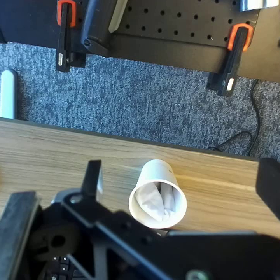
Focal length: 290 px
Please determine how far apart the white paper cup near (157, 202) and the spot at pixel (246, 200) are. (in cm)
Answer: My estimate is 18.8 centimeters.
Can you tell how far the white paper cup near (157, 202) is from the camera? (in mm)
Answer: Maybe 470 millimeters.
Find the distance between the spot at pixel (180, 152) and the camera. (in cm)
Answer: I'd say 52.7 centimeters.
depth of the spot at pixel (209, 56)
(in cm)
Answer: Its depth is about 45.8 centimeters.
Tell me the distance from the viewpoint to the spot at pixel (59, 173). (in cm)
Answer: Depth: 56.4 centimeters.
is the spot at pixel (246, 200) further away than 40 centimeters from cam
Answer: Yep.
